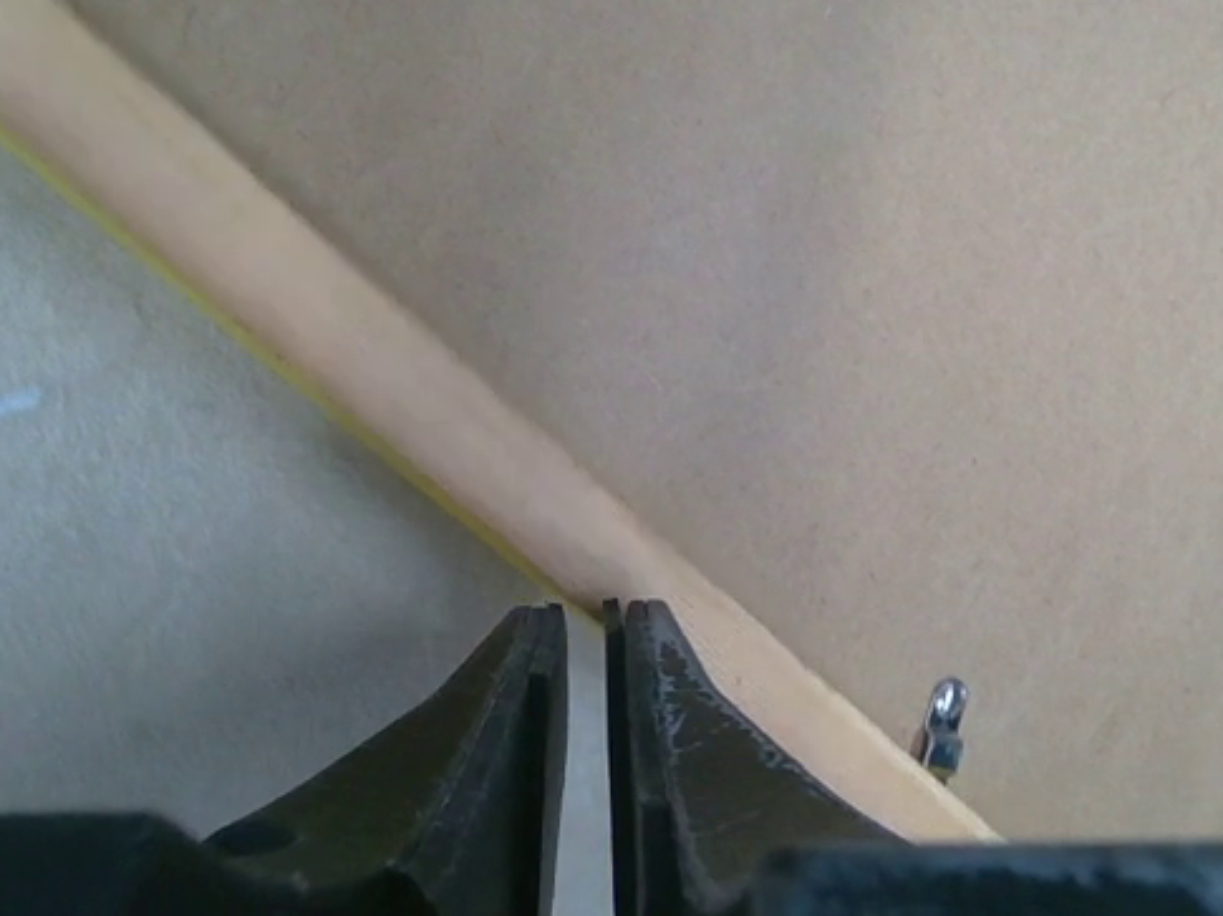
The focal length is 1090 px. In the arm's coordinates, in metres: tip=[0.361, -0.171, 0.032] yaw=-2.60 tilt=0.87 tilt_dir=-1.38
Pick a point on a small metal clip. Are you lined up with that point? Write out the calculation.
Small metal clip: pixel (941, 748)
Going straight down, the gripper lands at: (551, 604)
Offset right in the picture ≈ 0.074 m
Offset up in the picture ≈ -0.030 m
Picture right, in the arm's axes = (cos(yaw), sin(yaw)) = (cos(-2.60), sin(-2.60)) = (-0.857, -0.516)
Picture up, in the arm's axes = (-sin(yaw), cos(yaw)) = (0.516, -0.857)
Move = offset right · picture right + offset up · picture up = 0.074 · (-0.857, -0.516) + (-0.030) · (0.516, -0.857) = (-0.079, -0.012) m
Target = tip + move = (0.361, -0.171) + (-0.079, -0.012) = (0.282, -0.183) m
Distance to move = √((-0.079)² + (-0.012)²) = 0.080 m
Lined up (within 0.02 m)? 0.080 ≥ 0.02, so no
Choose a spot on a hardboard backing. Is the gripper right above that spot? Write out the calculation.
Hardboard backing: pixel (1037, 200)
Going straight down, the gripper lands at: (551, 604)
Offset right in the picture ≈ 0.094 m
Offset up in the picture ≈ 0.068 m
Picture right, in the arm's axes = (cos(yaw), sin(yaw)) = (cos(-2.60), sin(-2.60)) = (-0.857, -0.516)
Picture up, in the arm's axes = (-sin(yaw), cos(yaw)) = (0.516, -0.857)
Move = offset right · picture right + offset up · picture up = 0.094 · (-0.857, -0.516) + 0.068 · (0.516, -0.857) = (-0.045, -0.107) m
Target = tip + move = (0.361, -0.171) + (-0.045, -0.107) = (0.316, -0.278) m
Distance to move = √((-0.045)² + (-0.107)²) = 0.116 m
Lined up (within 0.02 m)? 0.116 ≥ 0.02, so no
